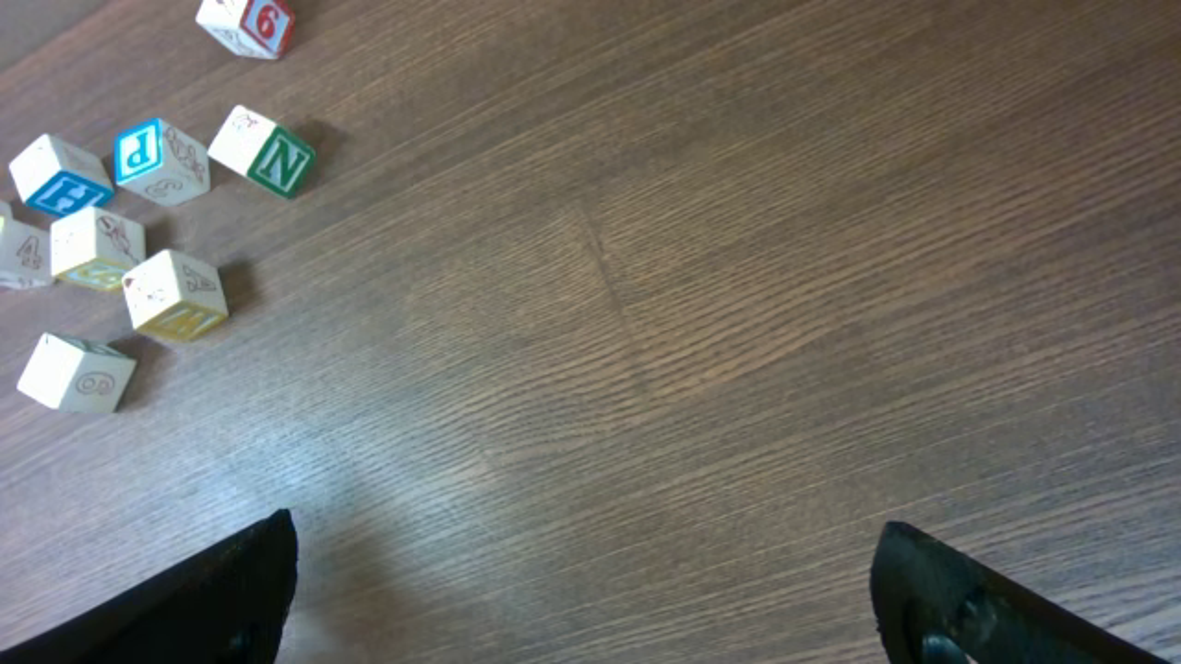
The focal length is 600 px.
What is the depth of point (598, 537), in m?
0.235
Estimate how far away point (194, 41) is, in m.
0.359
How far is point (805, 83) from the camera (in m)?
0.256
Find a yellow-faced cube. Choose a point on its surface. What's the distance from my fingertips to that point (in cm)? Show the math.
Where the fingertips would meet: pixel (583, 551), depth ≈ 9.5 cm
Yellow-faced cube: pixel (174, 294), depth ≈ 27.9 cm
Ahead = object depth − fingertip depth = 27.9 − 9.5 = 18.4 cm
Right of the fingertips ≈ -19.3 cm
Down from the fingertips ≈ -5.2 cm
Distance = √(ahead² + right² + down²) = √(18.4² + (-19.3)² + (-5.2)²) = 27.2 cm
